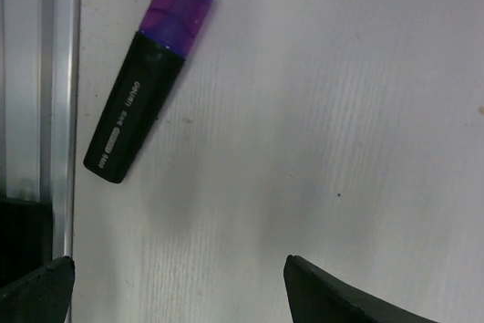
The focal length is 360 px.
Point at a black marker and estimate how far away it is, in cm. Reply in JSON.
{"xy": [163, 40], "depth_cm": 16.2}
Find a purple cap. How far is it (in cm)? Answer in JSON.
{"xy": [177, 11], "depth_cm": 16.1}
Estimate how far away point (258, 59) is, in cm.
17.1
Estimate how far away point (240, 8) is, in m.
0.168
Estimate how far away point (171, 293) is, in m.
0.204
